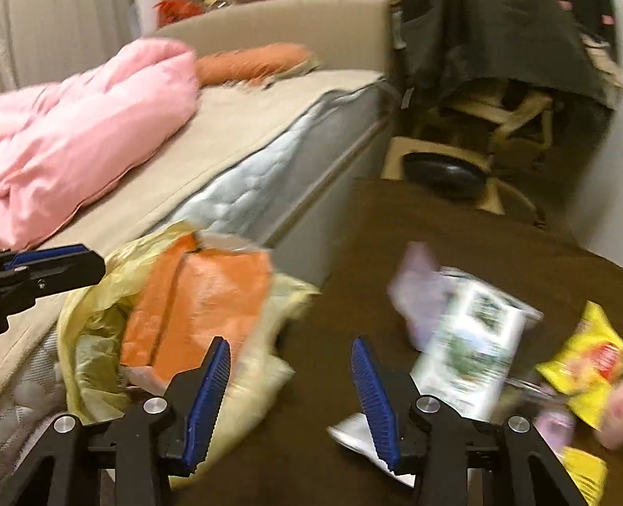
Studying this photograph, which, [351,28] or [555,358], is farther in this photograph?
[351,28]

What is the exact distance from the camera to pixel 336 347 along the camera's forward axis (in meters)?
0.217

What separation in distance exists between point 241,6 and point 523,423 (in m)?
1.580

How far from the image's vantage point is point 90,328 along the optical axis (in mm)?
246

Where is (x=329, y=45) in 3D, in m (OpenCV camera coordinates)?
(0.081, -0.806, 1.047)

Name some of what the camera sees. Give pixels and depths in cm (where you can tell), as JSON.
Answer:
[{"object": "green-white wrapper", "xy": [470, 346], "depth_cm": 18.1}, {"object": "packet", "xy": [198, 310], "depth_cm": 23.7}, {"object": "yellow chip bag", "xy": [585, 361]}]

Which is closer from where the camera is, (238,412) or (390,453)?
(390,453)

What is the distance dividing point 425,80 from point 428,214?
746mm

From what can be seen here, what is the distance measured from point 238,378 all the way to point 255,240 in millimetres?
401

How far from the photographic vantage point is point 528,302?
0.244 metres

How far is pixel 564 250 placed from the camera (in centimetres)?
29.6

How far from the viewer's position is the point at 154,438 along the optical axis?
0.059 m

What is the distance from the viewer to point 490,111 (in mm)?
816

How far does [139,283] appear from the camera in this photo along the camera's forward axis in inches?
10.56

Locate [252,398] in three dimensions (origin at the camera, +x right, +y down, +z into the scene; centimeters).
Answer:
(-3.3, 8.2, 16.4)

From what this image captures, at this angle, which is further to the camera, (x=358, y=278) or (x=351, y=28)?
(x=351, y=28)

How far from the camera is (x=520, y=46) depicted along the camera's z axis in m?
0.561

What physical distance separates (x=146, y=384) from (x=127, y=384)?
42 mm
